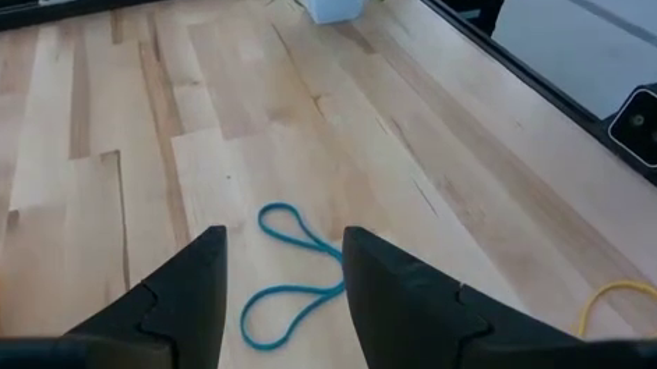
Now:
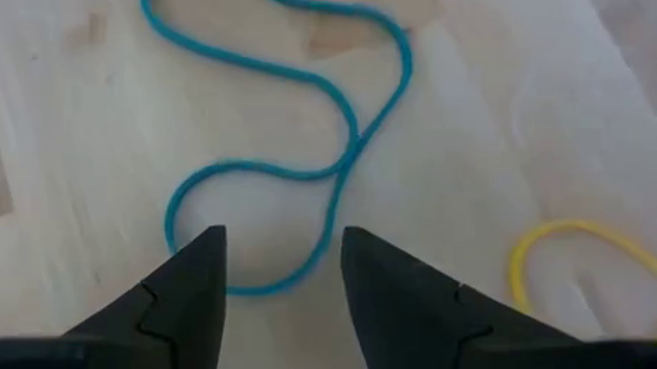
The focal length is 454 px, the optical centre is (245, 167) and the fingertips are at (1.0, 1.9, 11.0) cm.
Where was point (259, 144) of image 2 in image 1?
[296, 279]
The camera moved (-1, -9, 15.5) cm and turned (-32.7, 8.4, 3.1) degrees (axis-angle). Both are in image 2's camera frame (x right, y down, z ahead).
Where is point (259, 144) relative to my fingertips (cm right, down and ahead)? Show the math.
Same point in image 1: (296, 279)
Lens distortion: small
Corrected for the turn = (296, 279) rotated by (32.7, -8.4, -3.1) degrees = (227, 11)
Parallax in y = 11 - 144 = -133 px
Pixels from centre = 11 - 167 = -156 px
Depth = (focal length · move down - pixels from centre · move ahead) / parallax = (454 · (-9) - (-156) · 15.5) / (-133) = (-4086 - (-2418)) / (-133) = -1668 / (-133) = 12.5 cm
Right of the camera = (x - centre x) · depth / focal length = (259 - 245) · 12.5 / 454 = 0.4 cm
Down from the camera = (y - centre y) · depth / focal length = (144 - 167) · 12.5 / 454 = -0.6 cm
From the fingertips = (right, down, depth) - fingertips = (0.4, -0.6, 12.5) - (1.0, 1.9, 11.0) = (-0.6, -2.5, 1.5) cm
Between the fingers? no
